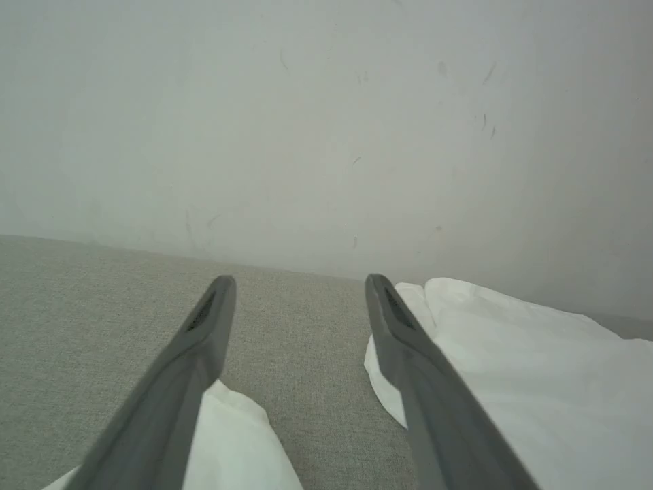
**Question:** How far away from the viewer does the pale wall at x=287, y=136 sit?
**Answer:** approximately 17.6 in

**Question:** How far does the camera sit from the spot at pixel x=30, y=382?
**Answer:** approximately 7.8 in

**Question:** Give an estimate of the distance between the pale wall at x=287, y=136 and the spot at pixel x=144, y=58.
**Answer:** approximately 7.7 in

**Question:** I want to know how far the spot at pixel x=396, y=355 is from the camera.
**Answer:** approximately 3.1 in

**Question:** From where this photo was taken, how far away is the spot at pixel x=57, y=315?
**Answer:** approximately 10.1 in

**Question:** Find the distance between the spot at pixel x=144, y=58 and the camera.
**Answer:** approximately 15.3 in

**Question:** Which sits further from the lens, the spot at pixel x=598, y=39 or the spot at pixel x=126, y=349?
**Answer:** the spot at pixel x=598, y=39

